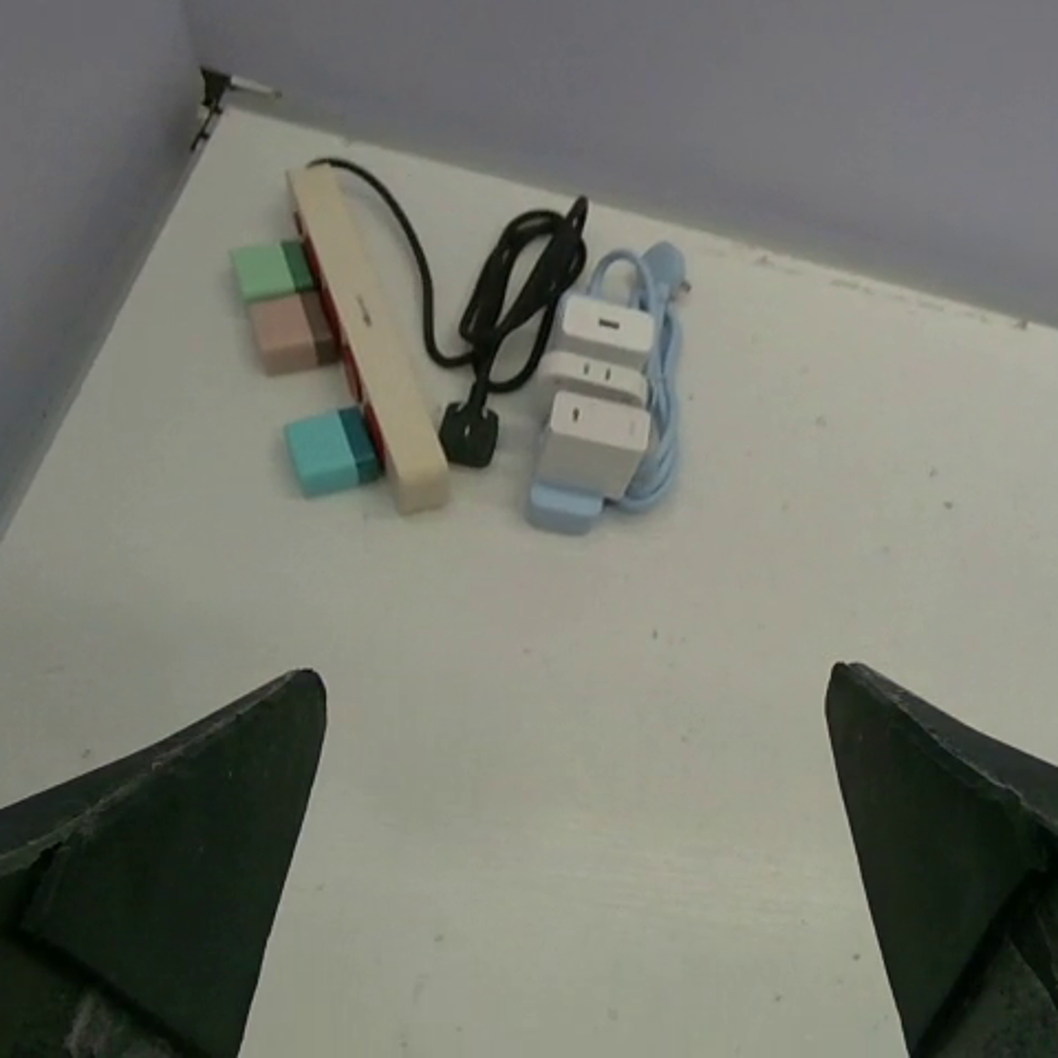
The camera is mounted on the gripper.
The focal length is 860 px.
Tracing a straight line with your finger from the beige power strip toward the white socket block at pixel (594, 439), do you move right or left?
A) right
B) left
A
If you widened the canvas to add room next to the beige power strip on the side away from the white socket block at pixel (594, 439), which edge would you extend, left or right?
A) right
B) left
B
